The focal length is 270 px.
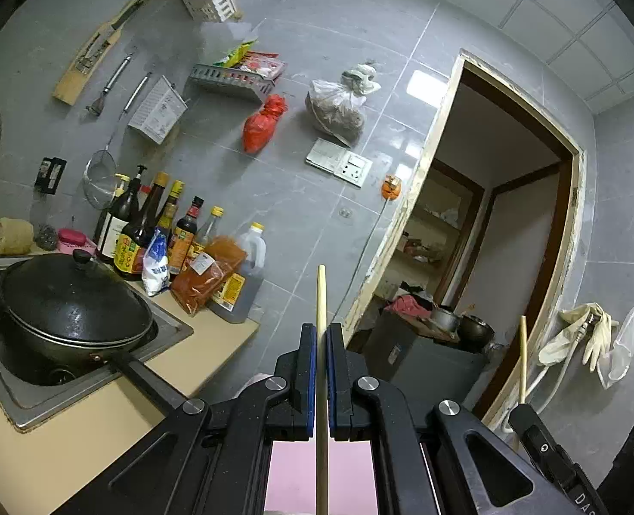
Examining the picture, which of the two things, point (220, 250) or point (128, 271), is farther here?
point (220, 250)

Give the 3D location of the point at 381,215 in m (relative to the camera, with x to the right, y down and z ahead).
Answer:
(0.178, -0.116, 0.714)

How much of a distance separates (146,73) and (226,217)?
0.492m

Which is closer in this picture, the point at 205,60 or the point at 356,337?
the point at 205,60

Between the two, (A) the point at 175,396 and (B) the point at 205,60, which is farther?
(B) the point at 205,60

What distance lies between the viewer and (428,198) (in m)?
2.035

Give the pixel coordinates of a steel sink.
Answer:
(19, 404)

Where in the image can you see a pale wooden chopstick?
[321, 301]

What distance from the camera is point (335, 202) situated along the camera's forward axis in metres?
0.712

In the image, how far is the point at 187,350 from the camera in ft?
1.342

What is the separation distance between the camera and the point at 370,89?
63.1 centimetres

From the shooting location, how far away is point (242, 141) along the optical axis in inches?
28.22

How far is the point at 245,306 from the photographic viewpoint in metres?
0.655

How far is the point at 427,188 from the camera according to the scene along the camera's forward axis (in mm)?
2037

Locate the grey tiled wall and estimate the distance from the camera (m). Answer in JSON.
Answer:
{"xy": [316, 198], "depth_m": 0.713}

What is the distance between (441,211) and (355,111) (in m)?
1.692

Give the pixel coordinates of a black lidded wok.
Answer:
[71,305]

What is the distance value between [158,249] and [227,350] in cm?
29.6

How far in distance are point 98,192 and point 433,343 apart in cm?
134.7

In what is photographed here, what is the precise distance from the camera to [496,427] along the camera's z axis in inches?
26.52

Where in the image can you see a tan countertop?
(79,413)

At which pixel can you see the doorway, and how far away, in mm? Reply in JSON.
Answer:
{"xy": [509, 232], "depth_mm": 1386}

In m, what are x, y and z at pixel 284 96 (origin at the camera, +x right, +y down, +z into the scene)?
(-0.101, -0.503, 0.712)
